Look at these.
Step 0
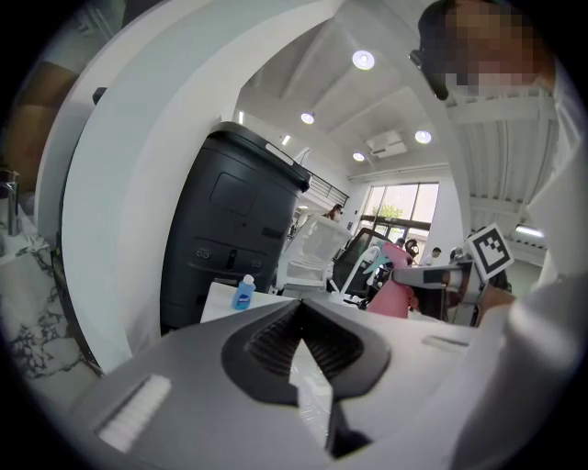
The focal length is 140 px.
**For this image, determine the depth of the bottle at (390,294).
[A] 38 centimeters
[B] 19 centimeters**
B

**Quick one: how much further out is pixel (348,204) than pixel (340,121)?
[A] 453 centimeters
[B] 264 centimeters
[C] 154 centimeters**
B

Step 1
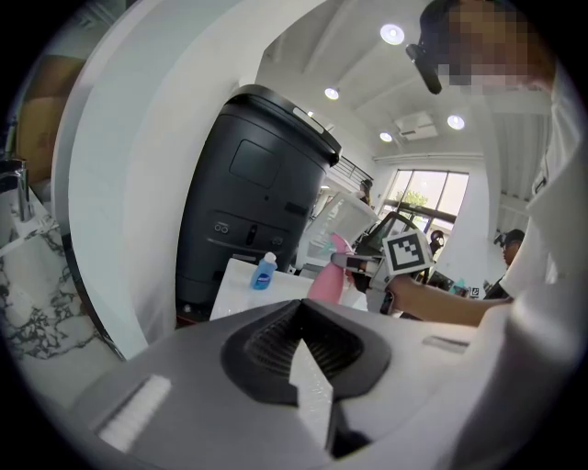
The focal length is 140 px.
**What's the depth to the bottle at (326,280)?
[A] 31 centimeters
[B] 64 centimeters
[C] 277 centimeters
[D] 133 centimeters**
A

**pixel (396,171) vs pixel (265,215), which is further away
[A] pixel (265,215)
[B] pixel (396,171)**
B

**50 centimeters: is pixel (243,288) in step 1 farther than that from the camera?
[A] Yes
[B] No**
B

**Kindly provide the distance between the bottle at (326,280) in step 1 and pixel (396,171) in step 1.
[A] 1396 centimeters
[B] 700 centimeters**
B

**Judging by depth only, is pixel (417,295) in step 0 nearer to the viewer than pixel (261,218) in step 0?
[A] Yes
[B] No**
A

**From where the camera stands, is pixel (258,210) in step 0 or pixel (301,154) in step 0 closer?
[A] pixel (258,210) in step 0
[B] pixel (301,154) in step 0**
A

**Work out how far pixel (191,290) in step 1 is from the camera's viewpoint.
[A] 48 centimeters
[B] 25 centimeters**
A

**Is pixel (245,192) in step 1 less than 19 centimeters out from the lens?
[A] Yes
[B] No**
B

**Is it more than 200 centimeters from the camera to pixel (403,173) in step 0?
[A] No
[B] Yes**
B

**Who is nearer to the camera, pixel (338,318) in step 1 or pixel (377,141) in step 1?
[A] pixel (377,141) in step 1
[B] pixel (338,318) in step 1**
B

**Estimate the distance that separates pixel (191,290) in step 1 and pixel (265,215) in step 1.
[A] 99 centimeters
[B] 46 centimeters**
B

